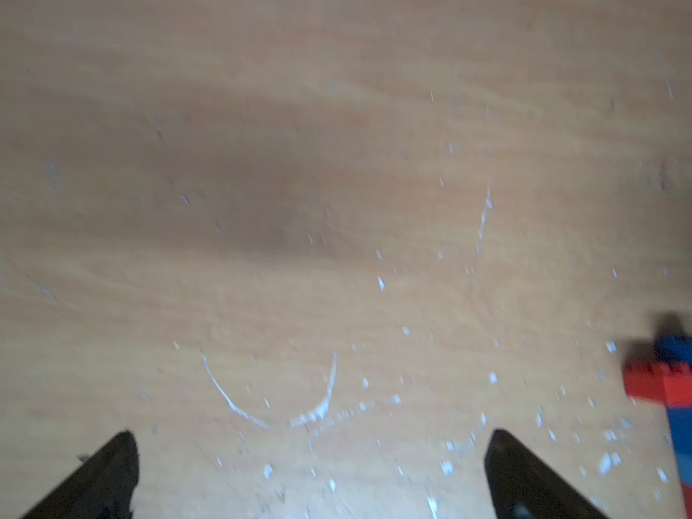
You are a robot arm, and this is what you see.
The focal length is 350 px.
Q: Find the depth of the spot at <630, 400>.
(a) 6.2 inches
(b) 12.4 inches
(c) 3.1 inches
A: (b) 12.4 inches
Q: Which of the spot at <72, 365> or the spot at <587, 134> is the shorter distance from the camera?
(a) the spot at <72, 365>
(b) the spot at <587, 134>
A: (a) the spot at <72, 365>
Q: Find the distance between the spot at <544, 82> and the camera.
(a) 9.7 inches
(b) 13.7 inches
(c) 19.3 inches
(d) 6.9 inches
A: (b) 13.7 inches
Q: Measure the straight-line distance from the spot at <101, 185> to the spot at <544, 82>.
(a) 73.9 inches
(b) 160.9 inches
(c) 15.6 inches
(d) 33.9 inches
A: (c) 15.6 inches
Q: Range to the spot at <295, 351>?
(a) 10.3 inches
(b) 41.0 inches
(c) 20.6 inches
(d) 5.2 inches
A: (a) 10.3 inches
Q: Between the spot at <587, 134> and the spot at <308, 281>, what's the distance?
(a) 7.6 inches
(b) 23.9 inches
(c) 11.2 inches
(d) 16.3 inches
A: (c) 11.2 inches
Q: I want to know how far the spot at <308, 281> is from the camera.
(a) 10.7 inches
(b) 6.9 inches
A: (a) 10.7 inches
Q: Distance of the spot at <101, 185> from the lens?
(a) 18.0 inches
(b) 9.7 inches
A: (b) 9.7 inches
